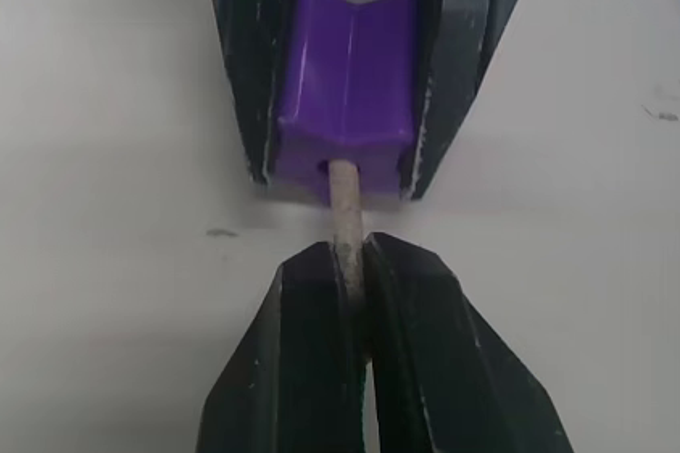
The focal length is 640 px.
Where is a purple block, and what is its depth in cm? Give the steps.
Location: (347, 110)
Edges: (284, 88), (410, 101)
Span in the image = √((410 − 284)² + (101 − 88)²) = 127 px
Actual span ≈ 2.0 cm
Distance from the camera = focal length × actual span ÷ span in the image = 640 × 2.0 ÷ 127 = 10.1 cm
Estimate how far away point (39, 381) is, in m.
0.113
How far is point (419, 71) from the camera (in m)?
0.097
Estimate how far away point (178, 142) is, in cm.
13.1
